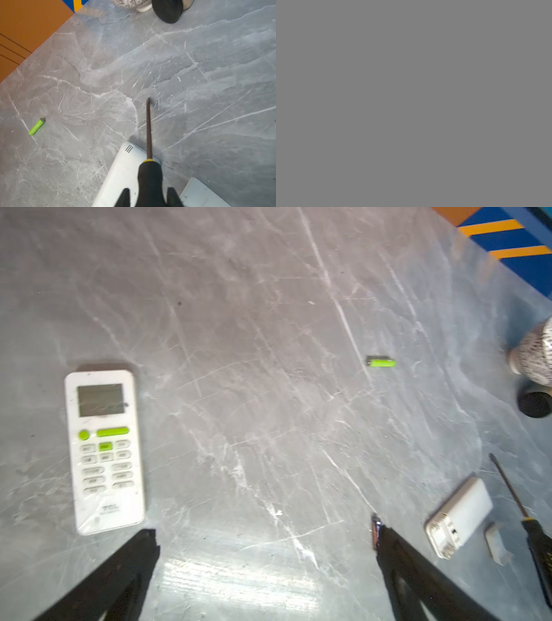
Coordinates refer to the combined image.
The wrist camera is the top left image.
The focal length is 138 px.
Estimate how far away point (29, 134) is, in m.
0.30
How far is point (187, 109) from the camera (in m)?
0.16
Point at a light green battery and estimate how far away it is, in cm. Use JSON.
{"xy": [36, 126], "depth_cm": 29.2}
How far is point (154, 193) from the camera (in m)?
0.07
